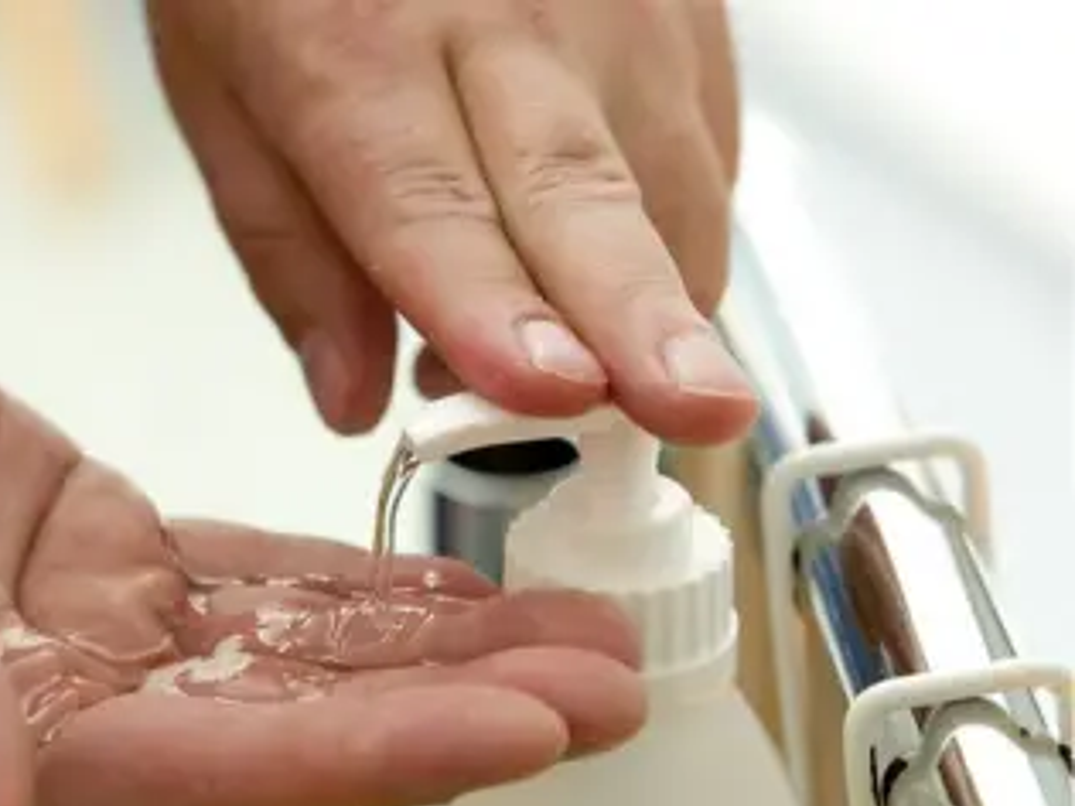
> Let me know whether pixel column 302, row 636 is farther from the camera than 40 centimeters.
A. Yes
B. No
A.
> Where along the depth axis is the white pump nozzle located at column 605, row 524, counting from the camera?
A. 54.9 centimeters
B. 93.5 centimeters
A.
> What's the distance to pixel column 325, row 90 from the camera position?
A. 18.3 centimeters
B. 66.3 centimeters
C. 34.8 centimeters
B.
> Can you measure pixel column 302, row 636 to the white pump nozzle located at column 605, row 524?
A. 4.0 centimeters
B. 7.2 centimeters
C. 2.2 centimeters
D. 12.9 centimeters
B.
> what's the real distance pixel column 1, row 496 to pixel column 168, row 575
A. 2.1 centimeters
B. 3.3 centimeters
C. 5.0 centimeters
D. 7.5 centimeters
B.
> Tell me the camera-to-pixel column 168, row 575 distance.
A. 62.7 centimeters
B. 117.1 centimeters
A.
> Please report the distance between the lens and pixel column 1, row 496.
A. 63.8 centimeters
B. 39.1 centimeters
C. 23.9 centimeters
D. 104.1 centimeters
A.
